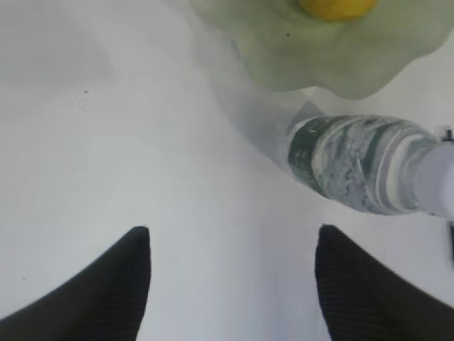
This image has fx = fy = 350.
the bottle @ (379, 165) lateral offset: right by 2.9 in
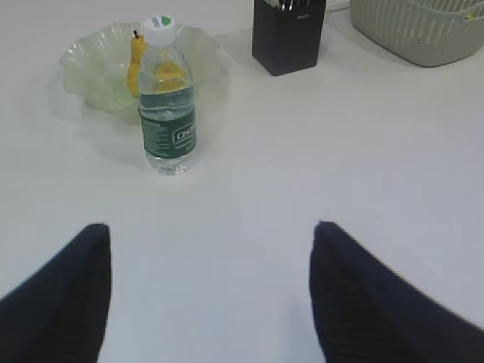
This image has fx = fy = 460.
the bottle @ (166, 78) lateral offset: left by 1.6 in
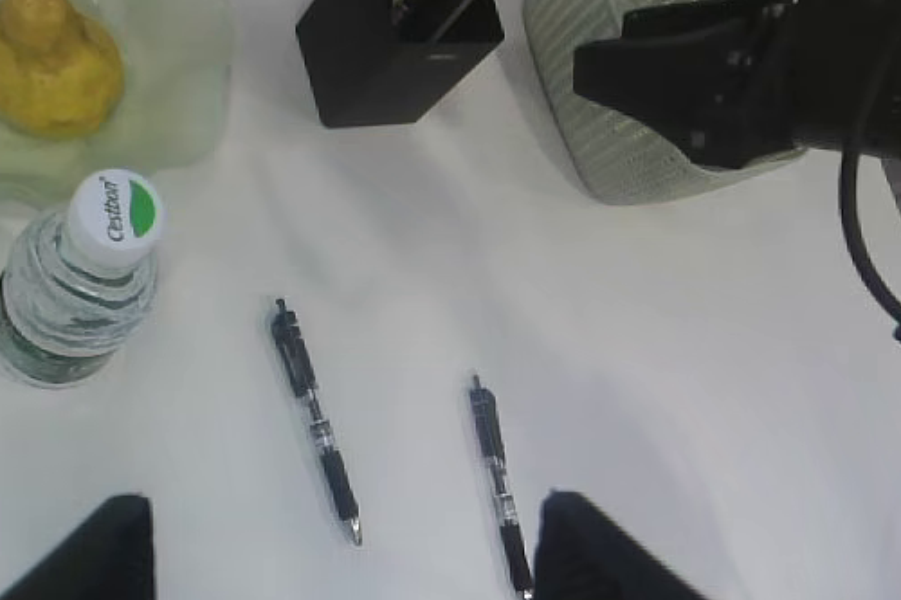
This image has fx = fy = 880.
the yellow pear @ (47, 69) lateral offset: left by 5.7 in
